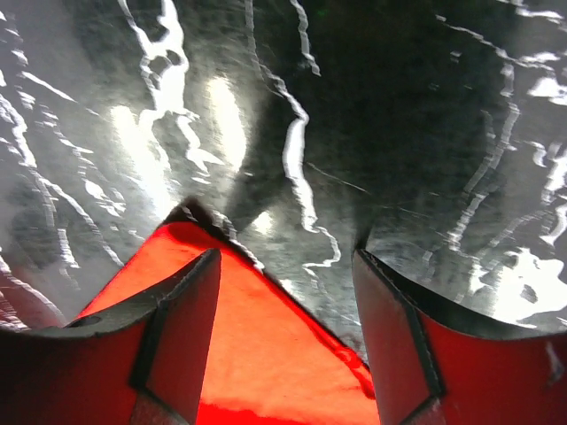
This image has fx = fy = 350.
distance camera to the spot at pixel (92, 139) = 14 centimeters.
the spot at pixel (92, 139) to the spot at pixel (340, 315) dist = 14 centimeters.
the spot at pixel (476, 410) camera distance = 6 centimeters.
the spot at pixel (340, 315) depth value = 17 centimeters.
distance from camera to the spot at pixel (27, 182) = 16 centimeters.
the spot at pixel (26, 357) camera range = 4 centimeters.
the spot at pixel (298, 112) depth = 12 centimeters.
